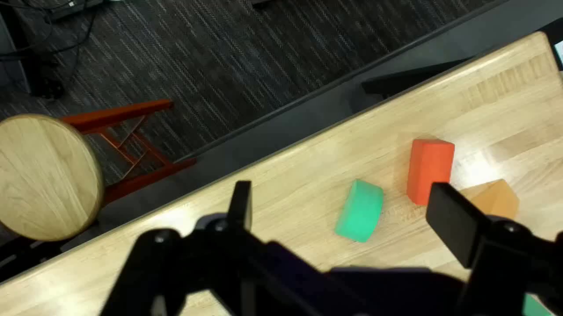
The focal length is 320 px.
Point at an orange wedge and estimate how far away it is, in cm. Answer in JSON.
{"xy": [496, 199], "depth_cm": 39.9}
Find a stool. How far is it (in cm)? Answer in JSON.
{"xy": [48, 176], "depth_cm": 80.5}
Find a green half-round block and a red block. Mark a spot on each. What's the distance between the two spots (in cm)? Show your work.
Green half-round block: pixel (360, 211), depth ≈ 39.6 cm
Red block: pixel (430, 169), depth ≈ 37.9 cm
Offset in the image plane ≈ 9.4 cm
Depth offset = 39.6 - 37.9 = 1.7 cm
Straight-line distance = √(offset in the image plane² + depth offset²) = √(9.4² + 1.7²) = 9.6 cm
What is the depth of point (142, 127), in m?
1.475
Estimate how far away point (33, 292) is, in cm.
50.8
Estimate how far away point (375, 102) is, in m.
1.355
